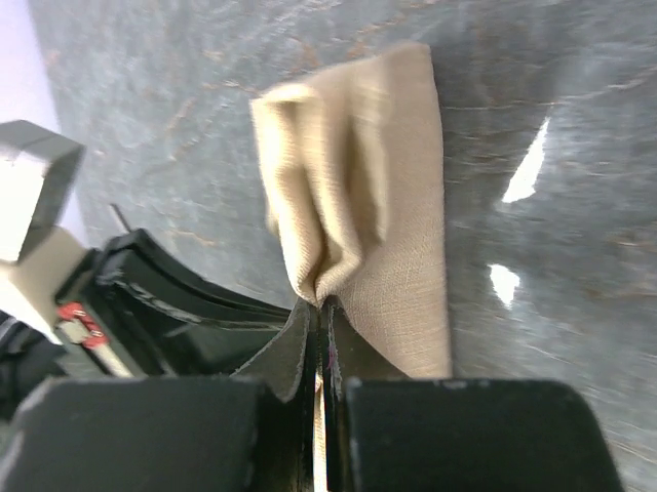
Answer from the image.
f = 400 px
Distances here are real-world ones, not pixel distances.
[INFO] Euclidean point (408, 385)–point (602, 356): 13.8 centimeters.
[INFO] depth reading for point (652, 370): 12.8 centimeters.
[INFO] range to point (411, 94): 13.8 centimeters.
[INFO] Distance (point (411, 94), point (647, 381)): 12.3 centimeters.
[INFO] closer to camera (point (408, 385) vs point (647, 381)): Point (408, 385).
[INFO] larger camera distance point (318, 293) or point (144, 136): Point (144, 136).
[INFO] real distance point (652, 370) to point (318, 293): 11.0 centimeters.
